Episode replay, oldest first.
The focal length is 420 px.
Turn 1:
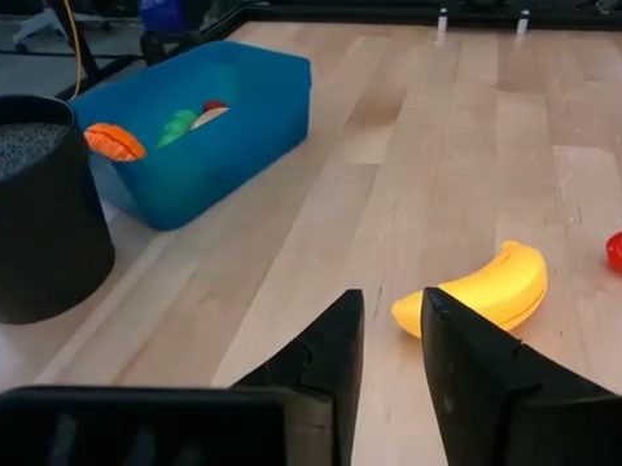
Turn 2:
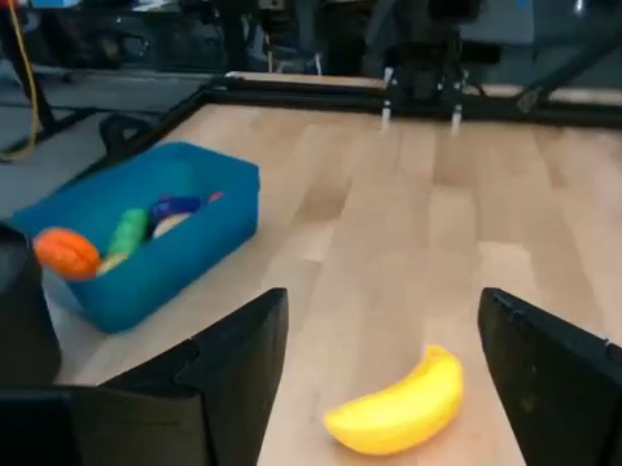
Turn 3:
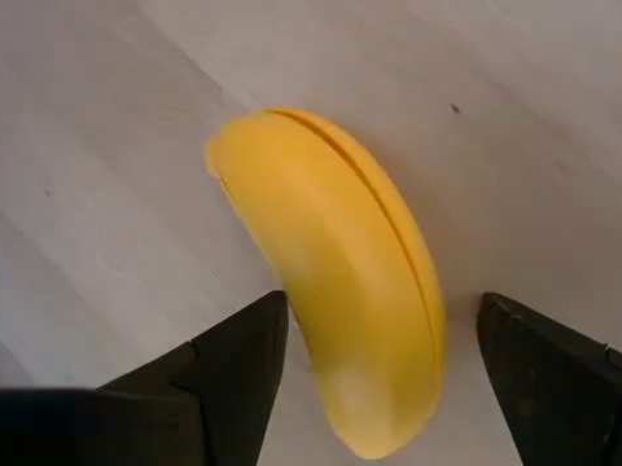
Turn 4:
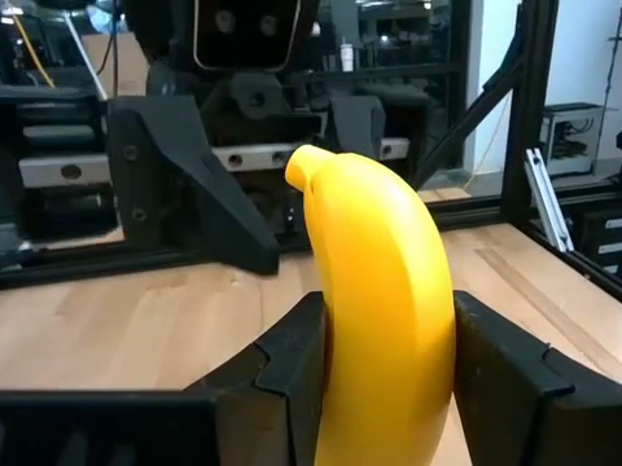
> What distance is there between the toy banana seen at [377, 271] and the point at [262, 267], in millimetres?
55 mm
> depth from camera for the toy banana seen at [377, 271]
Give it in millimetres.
86 mm
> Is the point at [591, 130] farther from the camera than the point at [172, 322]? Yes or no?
Yes
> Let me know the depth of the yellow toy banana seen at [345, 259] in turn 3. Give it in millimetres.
81 mm
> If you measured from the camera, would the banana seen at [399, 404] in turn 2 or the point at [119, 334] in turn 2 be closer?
The banana seen at [399, 404] in turn 2
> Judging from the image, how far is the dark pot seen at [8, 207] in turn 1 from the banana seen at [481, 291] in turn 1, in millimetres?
233 mm
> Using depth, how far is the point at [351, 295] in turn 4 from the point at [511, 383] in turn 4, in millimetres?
35 mm
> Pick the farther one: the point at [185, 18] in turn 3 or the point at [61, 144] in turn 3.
The point at [61, 144] in turn 3
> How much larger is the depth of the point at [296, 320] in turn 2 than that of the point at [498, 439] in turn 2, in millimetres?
88 mm
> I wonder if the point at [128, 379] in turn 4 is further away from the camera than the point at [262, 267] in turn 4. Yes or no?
Yes
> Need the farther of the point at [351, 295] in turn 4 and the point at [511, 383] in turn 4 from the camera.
The point at [351, 295] in turn 4
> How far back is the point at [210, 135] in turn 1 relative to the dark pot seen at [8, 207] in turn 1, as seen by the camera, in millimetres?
88 mm
